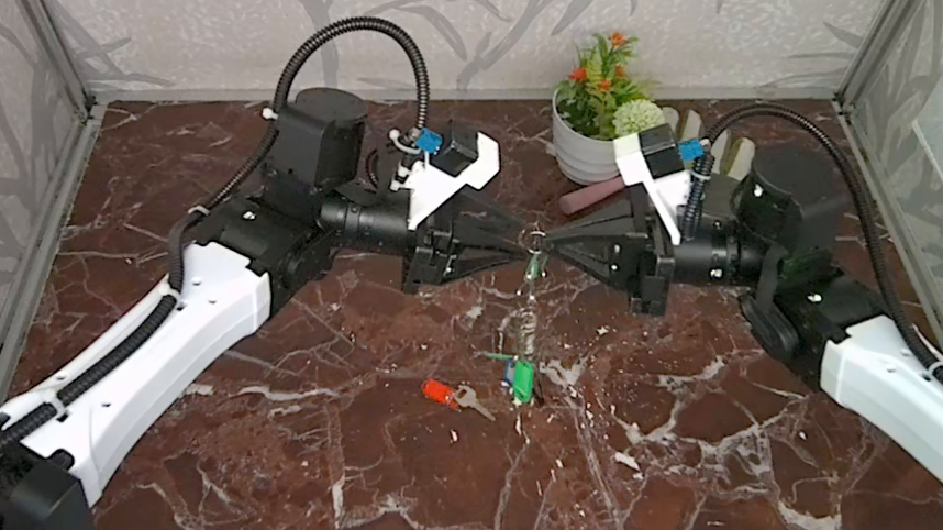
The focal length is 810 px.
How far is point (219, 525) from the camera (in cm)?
84.2
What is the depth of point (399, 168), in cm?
62.4
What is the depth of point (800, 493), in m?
0.861
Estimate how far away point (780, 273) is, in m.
0.616
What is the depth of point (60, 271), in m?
1.046
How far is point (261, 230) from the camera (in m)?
0.587
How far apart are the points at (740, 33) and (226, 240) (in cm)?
91.5
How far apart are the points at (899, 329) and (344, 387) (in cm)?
58.6
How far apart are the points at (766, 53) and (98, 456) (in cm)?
110.7
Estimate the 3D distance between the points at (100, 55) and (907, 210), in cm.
120.8
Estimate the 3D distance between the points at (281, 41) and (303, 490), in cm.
64.3
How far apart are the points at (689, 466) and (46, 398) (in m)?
0.684
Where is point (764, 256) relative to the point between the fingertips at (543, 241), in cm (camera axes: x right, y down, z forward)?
17.0, 0.8, -4.5
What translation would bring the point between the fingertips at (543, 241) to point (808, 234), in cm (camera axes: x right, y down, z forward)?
18.1, -1.4, -9.7
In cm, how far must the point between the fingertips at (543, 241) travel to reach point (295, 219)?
21.3
